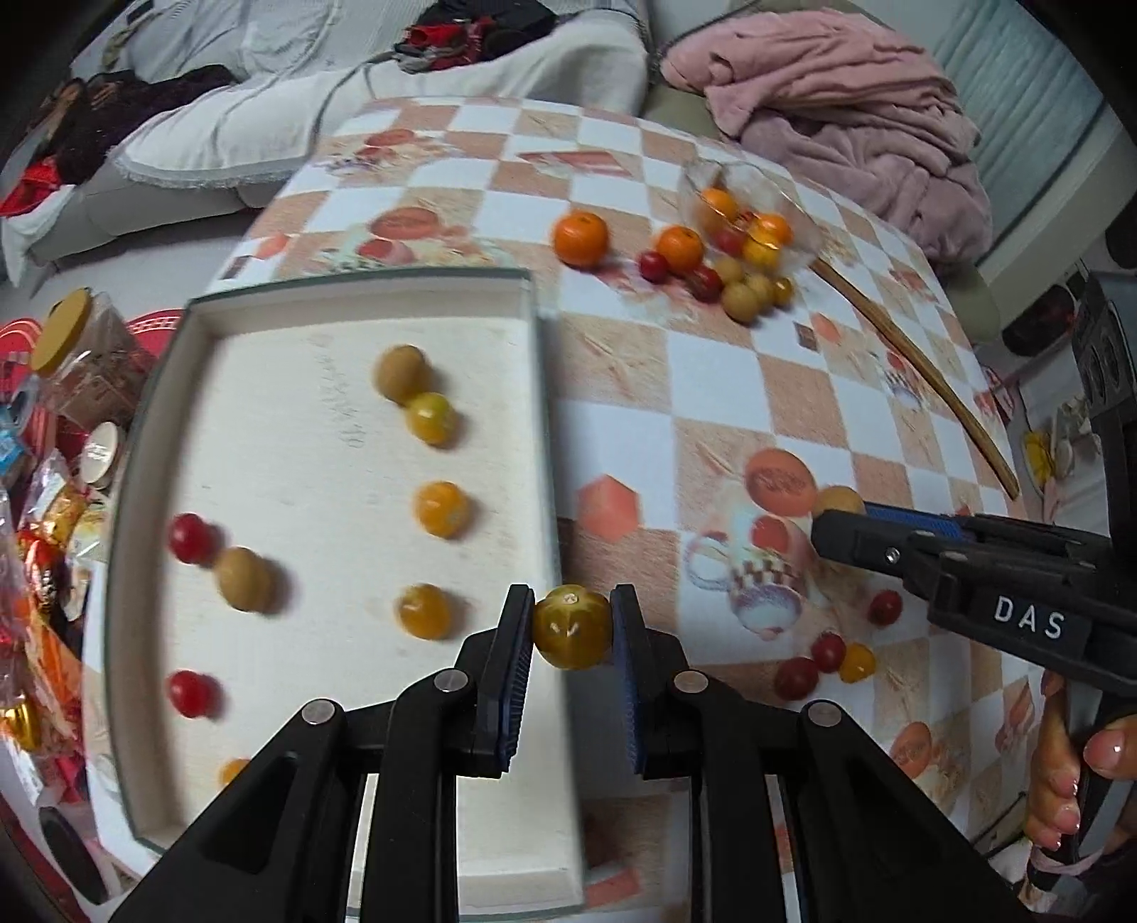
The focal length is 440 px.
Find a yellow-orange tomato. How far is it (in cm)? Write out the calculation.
Pixel: (440, 501)
Edges: (442, 481), (442, 537)
Size in the image = 537 - 481 = 56 px
Real size: about 2.3 cm
Depth = focal length * real size / size in the image = 440 * 2.3 / 56 = 18.1 cm
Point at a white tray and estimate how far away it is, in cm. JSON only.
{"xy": [266, 431], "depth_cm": 18.1}
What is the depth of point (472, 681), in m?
0.077
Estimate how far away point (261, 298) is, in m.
0.183
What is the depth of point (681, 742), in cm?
6.6
